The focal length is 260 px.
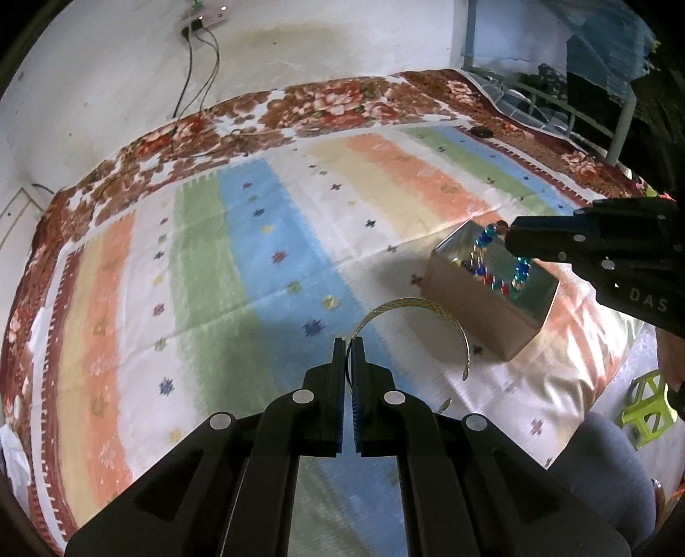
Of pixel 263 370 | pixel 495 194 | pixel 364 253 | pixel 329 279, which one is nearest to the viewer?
pixel 263 370

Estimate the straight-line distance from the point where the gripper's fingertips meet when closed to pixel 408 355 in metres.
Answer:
0.15

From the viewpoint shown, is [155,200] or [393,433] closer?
[393,433]

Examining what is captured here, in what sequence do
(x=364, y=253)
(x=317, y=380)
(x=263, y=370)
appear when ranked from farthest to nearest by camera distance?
(x=364, y=253)
(x=263, y=370)
(x=317, y=380)

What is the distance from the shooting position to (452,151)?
57.5 cm

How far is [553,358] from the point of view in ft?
0.78

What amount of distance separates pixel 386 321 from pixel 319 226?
0.18m

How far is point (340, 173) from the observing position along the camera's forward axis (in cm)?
48.5

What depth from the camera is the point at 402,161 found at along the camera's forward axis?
0.52 m

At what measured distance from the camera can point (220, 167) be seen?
53.7cm

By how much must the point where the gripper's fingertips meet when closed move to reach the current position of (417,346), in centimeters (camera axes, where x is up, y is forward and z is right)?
(-3.2, 13.4, 7.4)

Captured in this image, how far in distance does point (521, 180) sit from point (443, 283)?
18.18 inches

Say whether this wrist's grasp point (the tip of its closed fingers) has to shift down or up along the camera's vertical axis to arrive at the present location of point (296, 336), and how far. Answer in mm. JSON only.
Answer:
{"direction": "down", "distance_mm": 23}

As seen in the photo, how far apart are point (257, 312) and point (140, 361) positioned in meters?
0.18

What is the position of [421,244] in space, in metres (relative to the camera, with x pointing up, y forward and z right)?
(0.054, 0.361, 0.106)

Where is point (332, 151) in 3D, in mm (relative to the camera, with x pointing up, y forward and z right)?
(306, 556, -34)

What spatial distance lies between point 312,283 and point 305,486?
22.7cm

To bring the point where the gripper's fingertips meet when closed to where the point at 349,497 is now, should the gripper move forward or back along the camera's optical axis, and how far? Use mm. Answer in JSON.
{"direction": "forward", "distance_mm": 39}

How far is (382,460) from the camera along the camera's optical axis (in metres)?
0.19

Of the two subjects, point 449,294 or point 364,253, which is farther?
point 364,253

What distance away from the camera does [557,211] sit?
1.405 ft

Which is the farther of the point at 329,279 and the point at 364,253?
the point at 364,253

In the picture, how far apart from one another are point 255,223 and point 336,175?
7.50 inches

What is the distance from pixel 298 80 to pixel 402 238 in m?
0.88

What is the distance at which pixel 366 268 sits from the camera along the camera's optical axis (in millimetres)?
333

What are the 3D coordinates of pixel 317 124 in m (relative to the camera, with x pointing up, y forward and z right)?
(0.474, 0.683, -0.087)

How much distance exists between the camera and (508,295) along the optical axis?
22.3 cm
